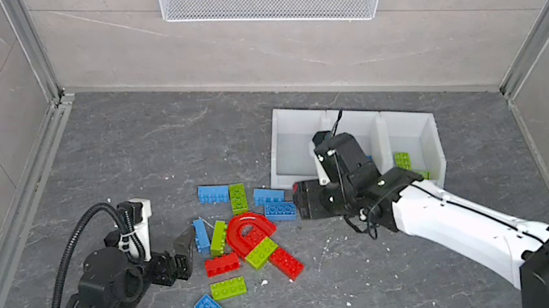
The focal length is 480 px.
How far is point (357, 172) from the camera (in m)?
0.695
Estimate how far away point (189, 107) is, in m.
1.201
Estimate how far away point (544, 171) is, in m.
1.137
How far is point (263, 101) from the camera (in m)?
1.214
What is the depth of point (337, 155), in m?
0.698
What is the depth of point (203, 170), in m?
1.078
